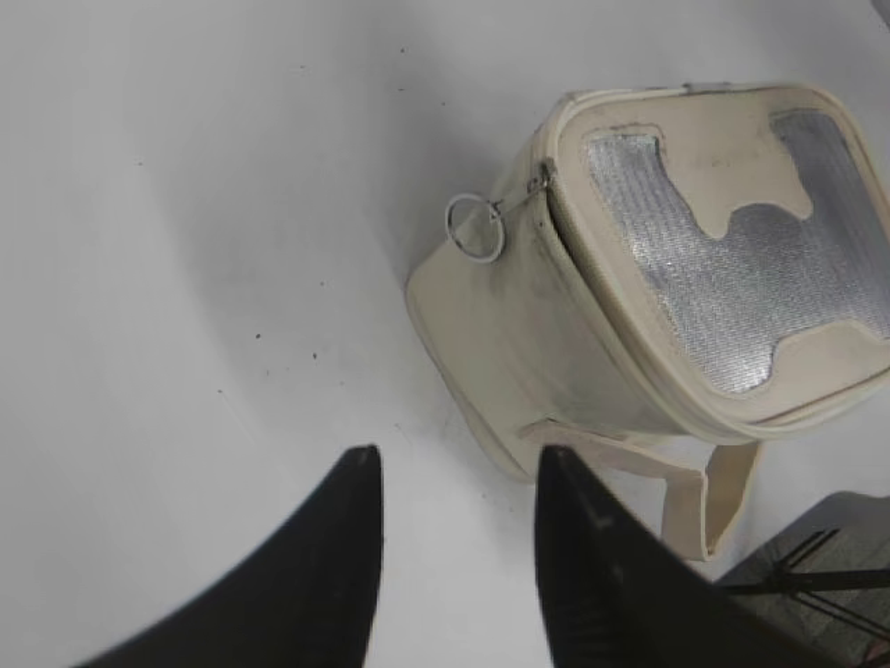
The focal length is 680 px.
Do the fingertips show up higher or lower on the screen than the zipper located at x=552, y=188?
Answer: lower
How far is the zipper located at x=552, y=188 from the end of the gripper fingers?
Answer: ~15.1 centimeters
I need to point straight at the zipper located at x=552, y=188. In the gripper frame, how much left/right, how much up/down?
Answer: right: 3.5 centimeters, up: 2.9 centimeters
